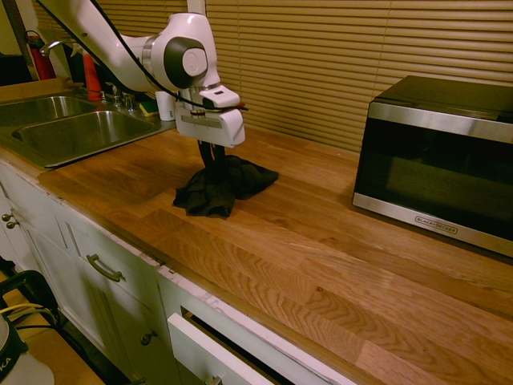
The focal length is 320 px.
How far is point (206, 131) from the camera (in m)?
0.69
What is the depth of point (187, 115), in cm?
70.8
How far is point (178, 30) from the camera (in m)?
0.54
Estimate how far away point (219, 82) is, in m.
0.65
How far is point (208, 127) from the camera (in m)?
0.68
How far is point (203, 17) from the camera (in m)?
0.59
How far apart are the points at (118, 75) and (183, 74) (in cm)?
12.8
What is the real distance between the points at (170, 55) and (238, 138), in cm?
19.9
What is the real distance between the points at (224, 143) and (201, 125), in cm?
7.3
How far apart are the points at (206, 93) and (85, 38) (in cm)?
21.8
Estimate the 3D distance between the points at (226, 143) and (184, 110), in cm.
13.8
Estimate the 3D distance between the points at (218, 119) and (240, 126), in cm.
4.7
